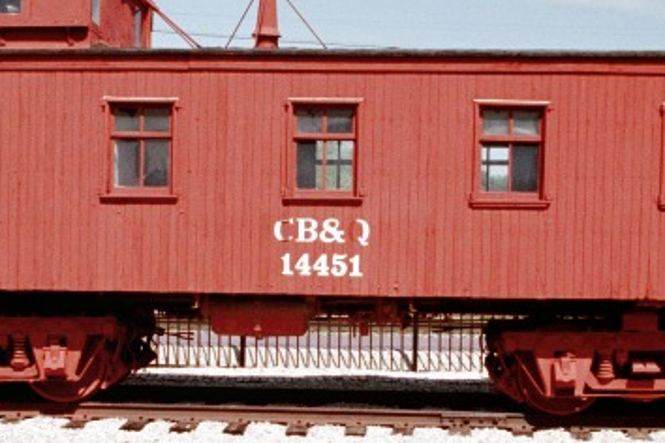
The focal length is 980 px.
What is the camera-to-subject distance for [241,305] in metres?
11.4

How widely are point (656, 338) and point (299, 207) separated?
4.27 metres

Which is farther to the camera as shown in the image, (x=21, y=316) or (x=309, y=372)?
(x=309, y=372)

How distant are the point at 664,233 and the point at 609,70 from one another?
1.89 meters

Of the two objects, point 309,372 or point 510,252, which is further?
point 309,372

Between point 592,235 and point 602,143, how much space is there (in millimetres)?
1018

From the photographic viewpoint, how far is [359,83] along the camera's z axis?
36.2 ft

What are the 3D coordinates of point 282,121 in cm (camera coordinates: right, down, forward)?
(-56, -112, 1104)

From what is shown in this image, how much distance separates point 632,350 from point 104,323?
606 centimetres

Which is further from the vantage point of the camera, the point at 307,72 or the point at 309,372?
the point at 309,372

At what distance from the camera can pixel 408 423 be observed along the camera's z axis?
10.9m

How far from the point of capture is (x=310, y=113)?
11.1 m

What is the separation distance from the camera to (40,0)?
1189 cm

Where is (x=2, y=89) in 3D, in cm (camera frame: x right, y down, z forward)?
(-377, -151, 1127)

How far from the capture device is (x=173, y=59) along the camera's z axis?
11112 millimetres

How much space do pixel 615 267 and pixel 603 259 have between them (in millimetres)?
147

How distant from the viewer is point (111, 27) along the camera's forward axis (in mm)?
12766

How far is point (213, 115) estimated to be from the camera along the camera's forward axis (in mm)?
11084

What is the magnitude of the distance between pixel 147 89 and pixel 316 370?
6393 millimetres

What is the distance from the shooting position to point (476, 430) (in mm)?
10602

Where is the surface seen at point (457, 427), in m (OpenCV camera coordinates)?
(1.38, 2.27, 10.67)
